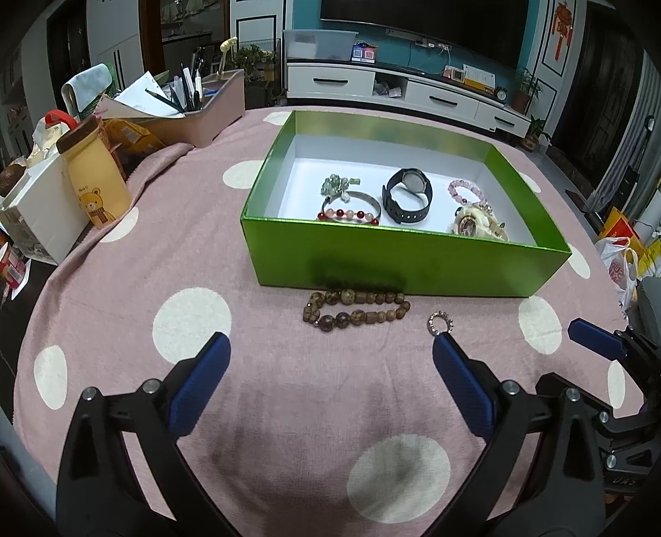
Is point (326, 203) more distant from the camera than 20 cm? yes
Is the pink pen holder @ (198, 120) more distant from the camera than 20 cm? yes
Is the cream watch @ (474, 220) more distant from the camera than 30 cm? no
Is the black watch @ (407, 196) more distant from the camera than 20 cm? yes
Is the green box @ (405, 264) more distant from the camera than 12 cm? yes
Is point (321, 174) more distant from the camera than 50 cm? no
